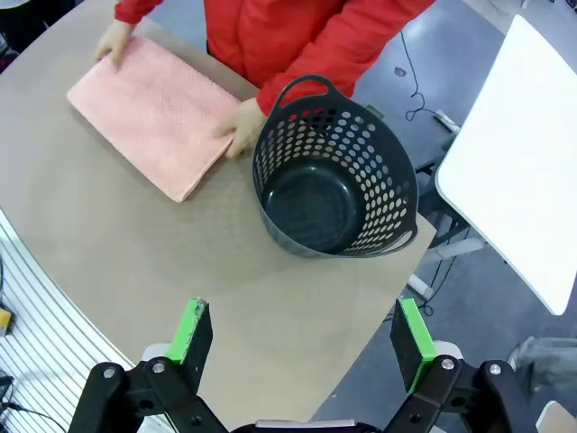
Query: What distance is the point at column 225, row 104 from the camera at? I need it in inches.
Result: 24.9 inches.
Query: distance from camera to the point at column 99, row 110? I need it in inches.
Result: 23.4 inches.
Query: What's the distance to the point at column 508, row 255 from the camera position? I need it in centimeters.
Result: 69.9 centimeters.
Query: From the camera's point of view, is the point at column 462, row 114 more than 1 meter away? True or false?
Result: True.
